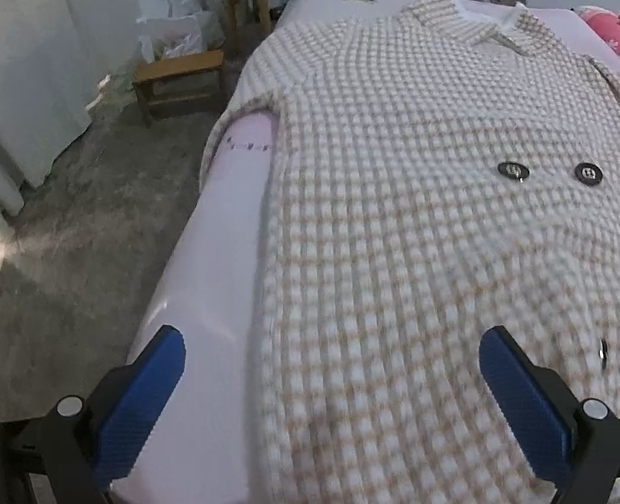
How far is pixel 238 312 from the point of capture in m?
0.217

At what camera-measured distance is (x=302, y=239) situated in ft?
0.783

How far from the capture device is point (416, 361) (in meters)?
0.188

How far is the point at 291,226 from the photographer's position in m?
0.244

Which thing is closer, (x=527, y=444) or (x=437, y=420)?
(x=527, y=444)

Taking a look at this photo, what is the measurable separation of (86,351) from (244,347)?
704 mm

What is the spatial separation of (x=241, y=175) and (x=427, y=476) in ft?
0.797

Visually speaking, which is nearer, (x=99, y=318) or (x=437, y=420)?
(x=437, y=420)

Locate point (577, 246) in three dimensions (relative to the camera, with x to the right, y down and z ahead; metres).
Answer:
(0.182, -0.001, 0.202)

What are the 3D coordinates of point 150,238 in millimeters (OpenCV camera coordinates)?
(-399, -31, 850)

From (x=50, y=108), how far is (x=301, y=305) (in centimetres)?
131.5

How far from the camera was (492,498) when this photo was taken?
0.424 ft

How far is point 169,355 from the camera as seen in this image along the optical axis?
0.098 m

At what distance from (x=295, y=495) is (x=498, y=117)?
1.093 feet

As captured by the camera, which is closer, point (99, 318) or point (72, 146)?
point (99, 318)

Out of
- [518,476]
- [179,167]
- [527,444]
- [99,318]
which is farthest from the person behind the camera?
[179,167]

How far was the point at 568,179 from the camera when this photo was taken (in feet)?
0.801

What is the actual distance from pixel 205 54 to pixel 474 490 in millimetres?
1200

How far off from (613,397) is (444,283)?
13.4 centimetres

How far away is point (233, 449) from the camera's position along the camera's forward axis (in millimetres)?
181

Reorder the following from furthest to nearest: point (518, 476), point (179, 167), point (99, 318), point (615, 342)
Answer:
point (179, 167), point (99, 318), point (615, 342), point (518, 476)

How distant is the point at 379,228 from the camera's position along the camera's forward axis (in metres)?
0.239

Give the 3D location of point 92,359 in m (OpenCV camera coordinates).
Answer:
(-0.486, 0.246, 0.688)
